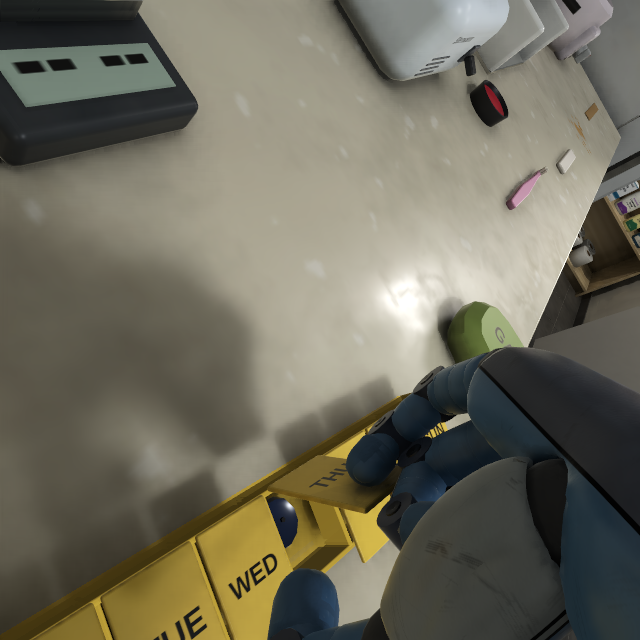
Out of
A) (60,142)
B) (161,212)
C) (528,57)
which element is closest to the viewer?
(60,142)

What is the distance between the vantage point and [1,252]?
0.539 ft

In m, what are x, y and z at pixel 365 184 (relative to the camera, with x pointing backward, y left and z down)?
(-0.330, -0.031, -0.093)

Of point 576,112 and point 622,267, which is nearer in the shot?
point 576,112

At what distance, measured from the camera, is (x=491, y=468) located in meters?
0.079

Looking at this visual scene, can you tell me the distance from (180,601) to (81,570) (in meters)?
0.034

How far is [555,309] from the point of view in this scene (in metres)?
2.774

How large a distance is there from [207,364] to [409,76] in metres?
0.319

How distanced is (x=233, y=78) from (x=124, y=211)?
0.125m

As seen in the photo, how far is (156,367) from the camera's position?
18.7 cm

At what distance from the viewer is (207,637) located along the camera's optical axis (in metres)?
0.142

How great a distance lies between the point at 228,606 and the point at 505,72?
0.725 meters

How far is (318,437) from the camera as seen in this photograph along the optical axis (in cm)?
22.7

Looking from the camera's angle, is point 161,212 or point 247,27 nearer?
point 161,212

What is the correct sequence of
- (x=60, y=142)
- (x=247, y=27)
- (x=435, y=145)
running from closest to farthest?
(x=60, y=142)
(x=247, y=27)
(x=435, y=145)

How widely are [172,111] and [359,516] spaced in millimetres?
191

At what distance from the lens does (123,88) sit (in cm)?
19.6

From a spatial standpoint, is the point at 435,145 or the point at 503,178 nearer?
the point at 435,145

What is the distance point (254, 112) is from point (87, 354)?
17.6cm

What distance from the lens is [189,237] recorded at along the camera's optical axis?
0.218 m

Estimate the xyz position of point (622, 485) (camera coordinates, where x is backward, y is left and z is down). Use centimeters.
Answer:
(-6.1, -3.9, 2.1)

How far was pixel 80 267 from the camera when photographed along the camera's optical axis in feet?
0.592

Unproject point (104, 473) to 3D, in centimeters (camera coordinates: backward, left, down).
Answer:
(-16.2, 7.3, 5.2)
